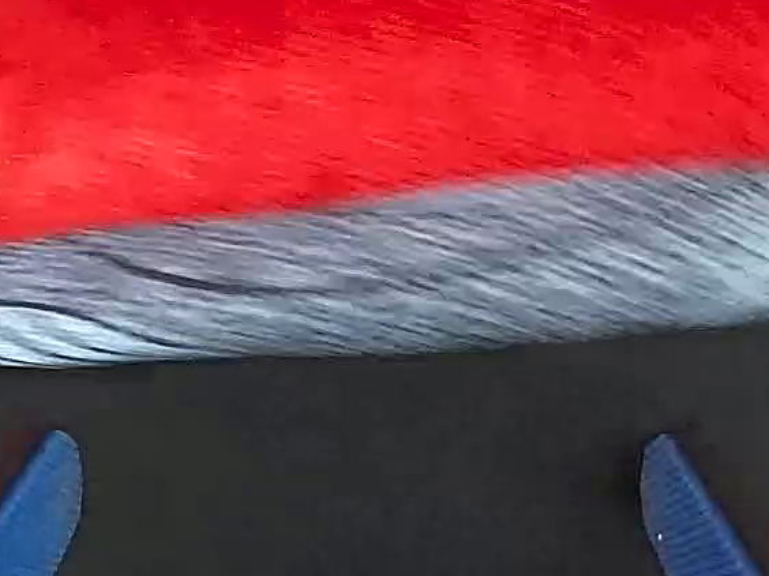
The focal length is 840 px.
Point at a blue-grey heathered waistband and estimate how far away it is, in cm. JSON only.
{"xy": [351, 270], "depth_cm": 16.4}
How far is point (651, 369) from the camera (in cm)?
14.5
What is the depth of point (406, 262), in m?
0.162
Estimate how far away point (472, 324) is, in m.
0.156
